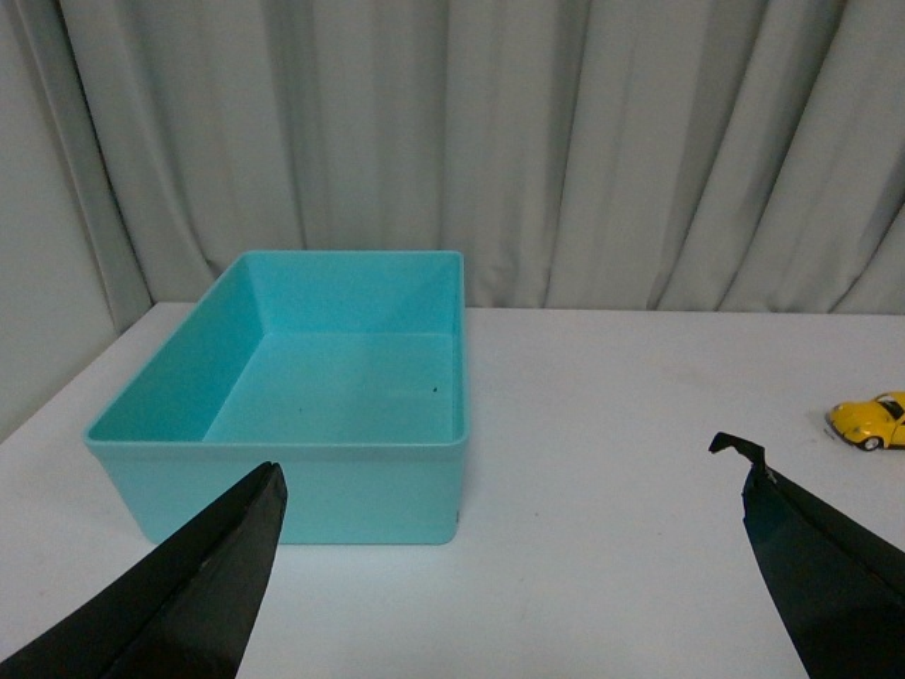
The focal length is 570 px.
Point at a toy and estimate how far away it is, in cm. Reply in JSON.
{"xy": [871, 425], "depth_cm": 47.9}
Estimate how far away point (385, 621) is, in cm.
34.5
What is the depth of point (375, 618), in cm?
34.7
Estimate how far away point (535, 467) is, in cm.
46.4
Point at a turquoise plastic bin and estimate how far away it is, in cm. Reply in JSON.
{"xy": [316, 364], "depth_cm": 59.1}
